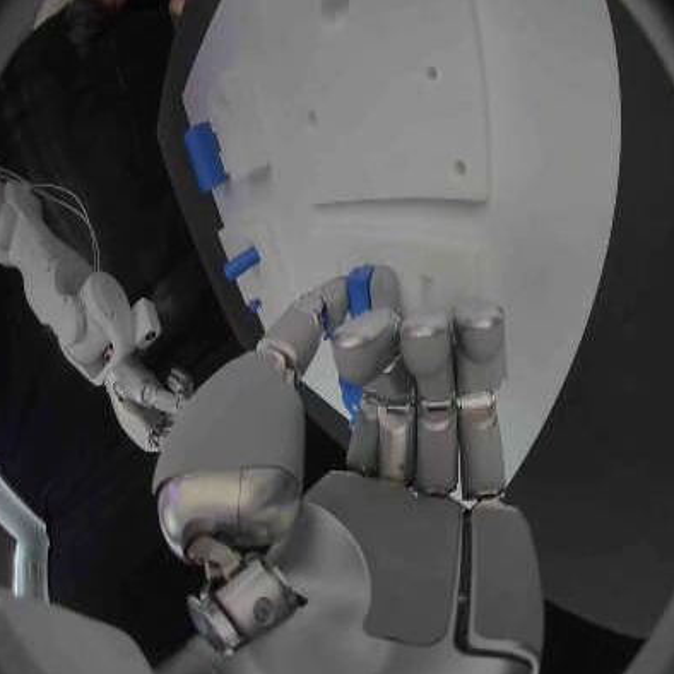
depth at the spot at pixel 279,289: 9.0 inches.
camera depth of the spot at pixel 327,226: 6.0 inches.
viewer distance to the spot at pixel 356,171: 4.3 inches.
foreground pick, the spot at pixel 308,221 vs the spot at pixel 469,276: The spot at pixel 469,276.
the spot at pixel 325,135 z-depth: 4.4 inches.
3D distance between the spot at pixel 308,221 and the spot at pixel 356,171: 2.4 inches.
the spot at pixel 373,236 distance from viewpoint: 4.8 inches.
